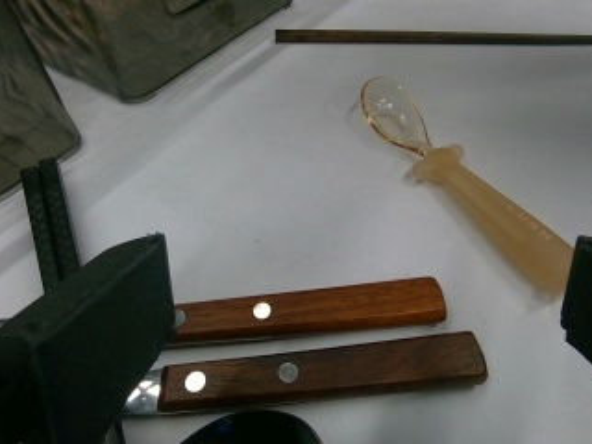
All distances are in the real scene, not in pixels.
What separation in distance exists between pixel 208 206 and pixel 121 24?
9.2 centimetres

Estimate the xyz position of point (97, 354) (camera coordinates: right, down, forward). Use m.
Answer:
(-0.032, 0.021, 0.067)

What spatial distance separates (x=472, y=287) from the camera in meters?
0.15

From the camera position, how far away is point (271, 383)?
0.12 metres

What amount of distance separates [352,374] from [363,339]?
0.055ft

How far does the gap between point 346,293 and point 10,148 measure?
0.471ft

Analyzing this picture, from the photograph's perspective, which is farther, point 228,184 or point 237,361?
point 228,184

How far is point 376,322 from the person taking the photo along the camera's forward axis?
0.13 m

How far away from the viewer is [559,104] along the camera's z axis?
21.8 centimetres

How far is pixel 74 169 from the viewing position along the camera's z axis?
0.19 metres

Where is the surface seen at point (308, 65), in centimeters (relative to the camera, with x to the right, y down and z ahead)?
(0.8, -9.3, 23.8)

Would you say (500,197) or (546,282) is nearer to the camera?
(546,282)

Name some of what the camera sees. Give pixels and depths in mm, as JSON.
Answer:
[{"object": "single dark chopstick", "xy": [457, 37], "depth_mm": 258}, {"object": "translucent spoon", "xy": [457, 182], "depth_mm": 166}]

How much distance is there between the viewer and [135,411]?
0.12 m

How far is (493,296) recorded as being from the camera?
0.14 meters

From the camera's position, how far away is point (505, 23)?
0.28 metres
